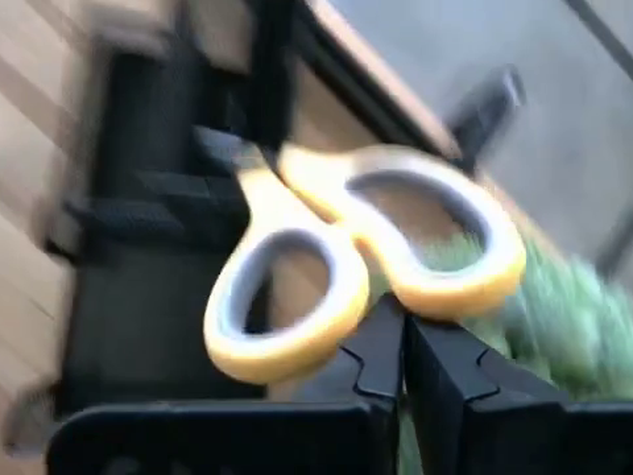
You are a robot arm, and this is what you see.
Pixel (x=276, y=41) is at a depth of 243 millimetres.
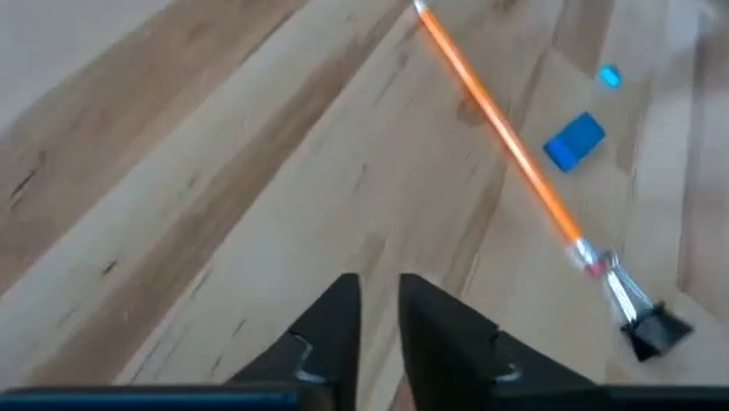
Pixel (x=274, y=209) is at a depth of 189 millimetres.
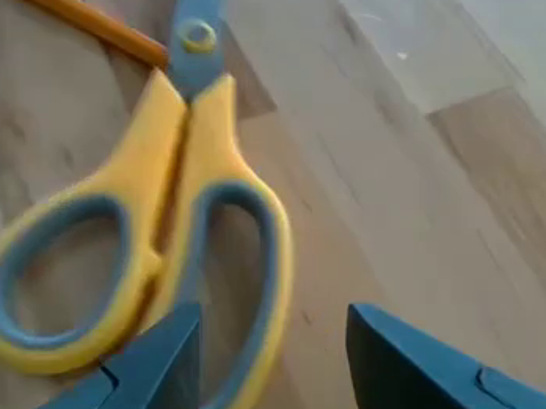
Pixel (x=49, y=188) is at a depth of 133 millimetres.
